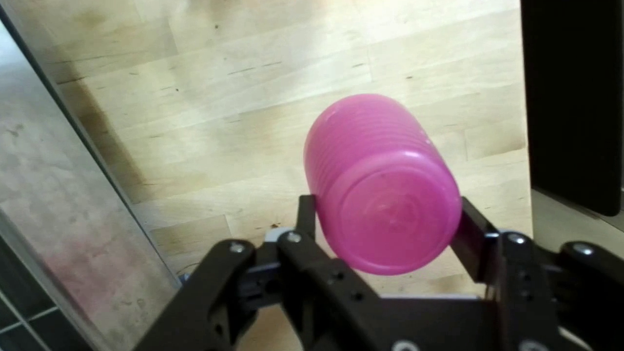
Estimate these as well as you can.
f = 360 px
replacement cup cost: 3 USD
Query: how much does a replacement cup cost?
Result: 3 USD
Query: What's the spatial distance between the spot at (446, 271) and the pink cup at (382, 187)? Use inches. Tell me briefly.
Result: Somewhere around 7.5 inches.
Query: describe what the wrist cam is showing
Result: A black robot gripper is holding a pink plastic cup with its closed base facing the camera, over a light wooden surface.
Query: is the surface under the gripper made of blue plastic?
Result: No, it's light-coloured wood.
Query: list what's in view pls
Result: A pink cup, black gripper fingers, a light wood surface, a metal-looking strip on the left and a black panel on the right.
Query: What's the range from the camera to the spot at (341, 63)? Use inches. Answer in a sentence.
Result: That's 9.5 inches.
